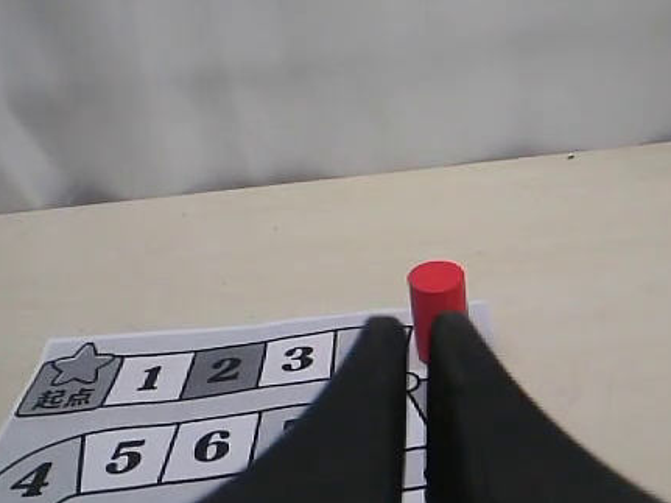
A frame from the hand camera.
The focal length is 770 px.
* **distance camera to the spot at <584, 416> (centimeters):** 41.0
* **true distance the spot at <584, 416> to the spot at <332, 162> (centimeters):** 38.1
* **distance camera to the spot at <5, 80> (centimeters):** 70.2
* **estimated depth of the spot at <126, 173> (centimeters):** 74.1
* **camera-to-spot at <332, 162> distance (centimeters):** 72.2
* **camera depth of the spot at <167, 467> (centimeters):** 43.0
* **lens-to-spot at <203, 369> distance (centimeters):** 49.9
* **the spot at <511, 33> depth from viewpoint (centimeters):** 64.9
